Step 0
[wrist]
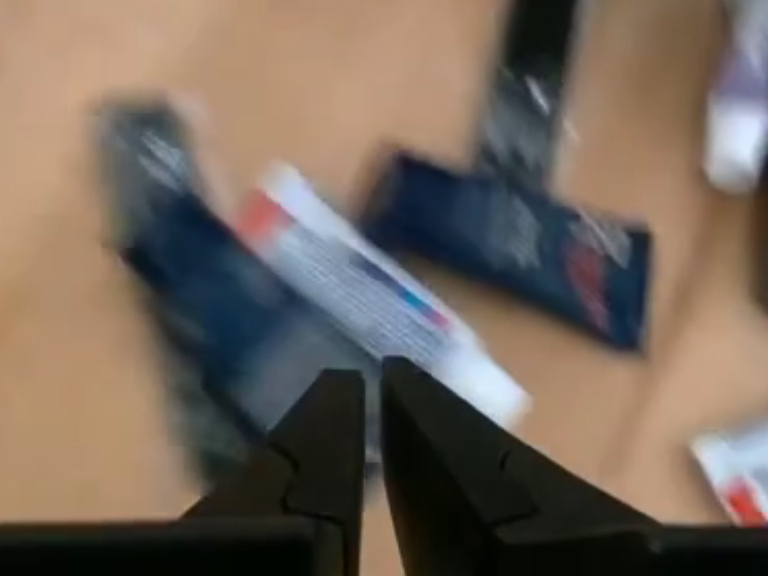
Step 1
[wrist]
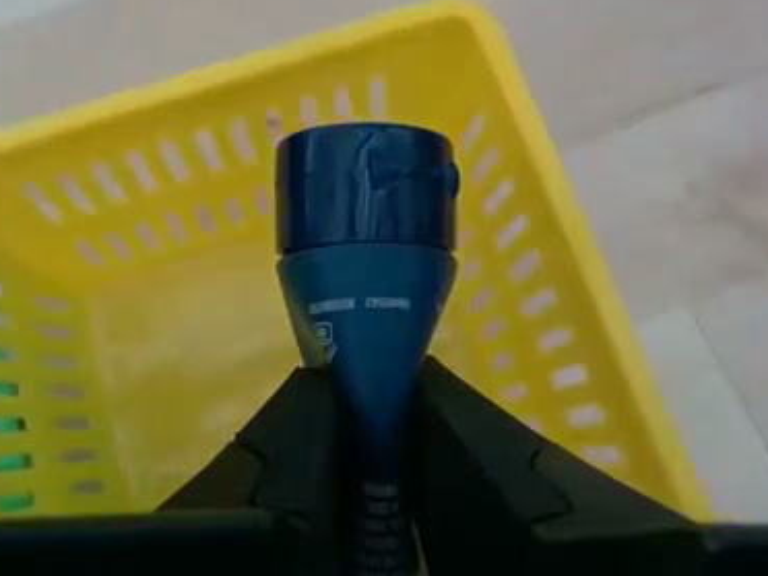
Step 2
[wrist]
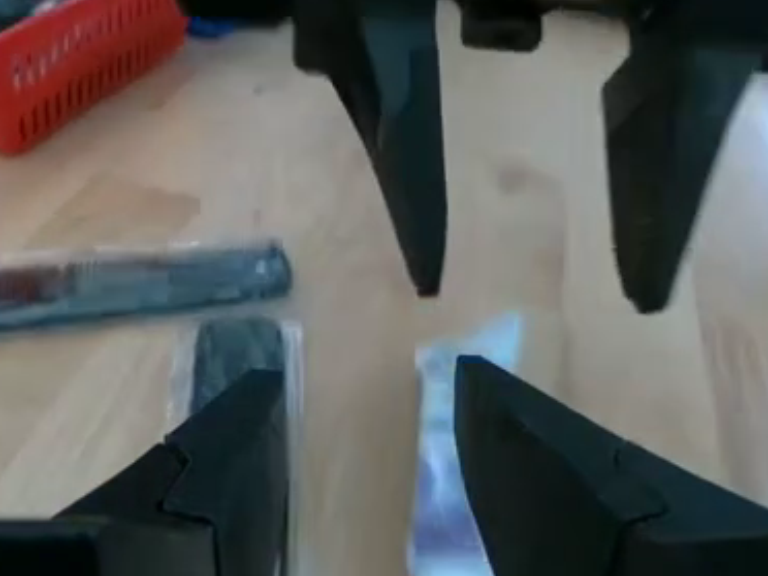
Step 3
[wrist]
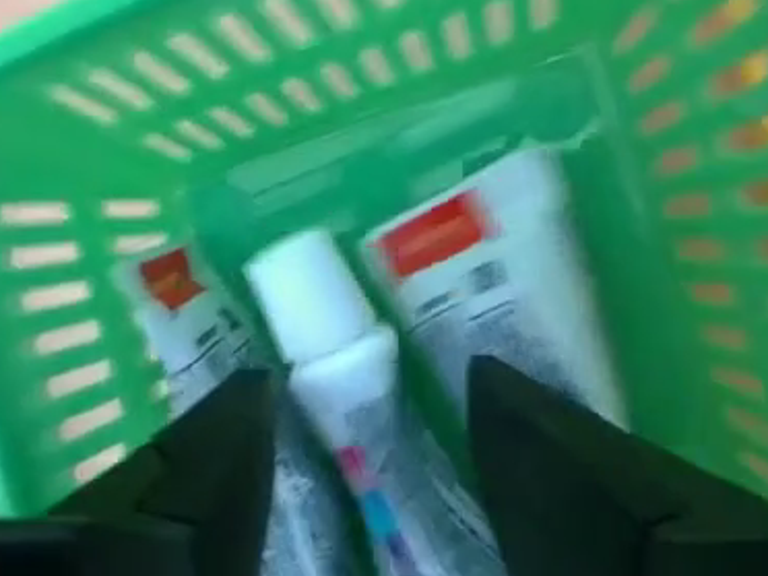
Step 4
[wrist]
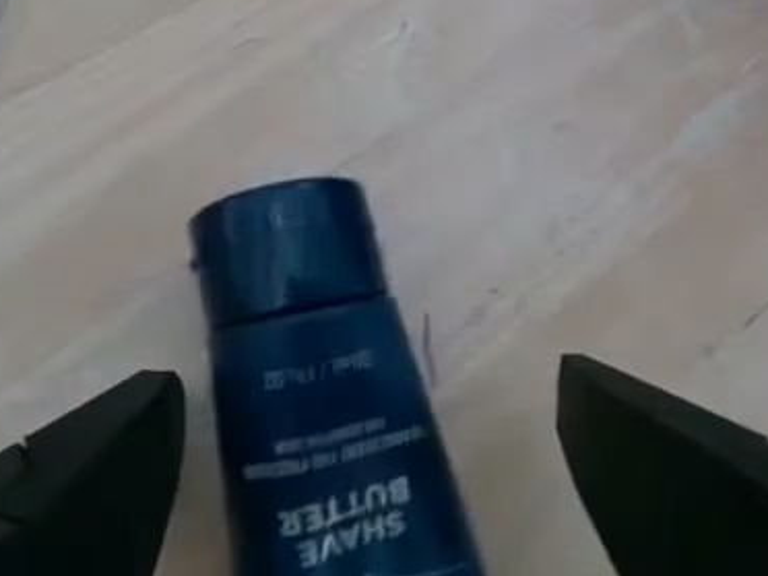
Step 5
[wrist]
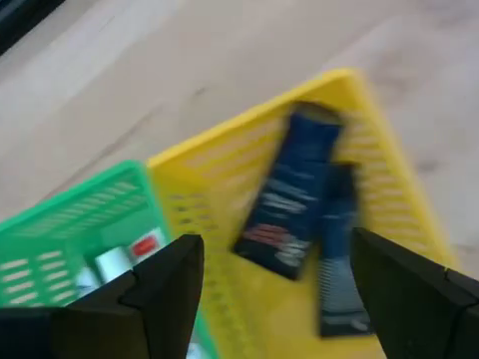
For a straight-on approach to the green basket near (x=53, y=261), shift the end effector 5.5 inches left and 2.6 inches down.
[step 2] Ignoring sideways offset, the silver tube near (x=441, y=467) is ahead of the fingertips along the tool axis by 2.2 inches.
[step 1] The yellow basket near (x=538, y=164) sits 1.8 inches from the gripper's fingertips.
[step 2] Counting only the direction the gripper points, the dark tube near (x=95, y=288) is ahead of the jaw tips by 4.3 inches.
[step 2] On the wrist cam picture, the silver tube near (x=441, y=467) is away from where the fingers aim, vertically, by 2.3 inches down.
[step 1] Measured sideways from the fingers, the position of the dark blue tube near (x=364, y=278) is 0.1 inches left.
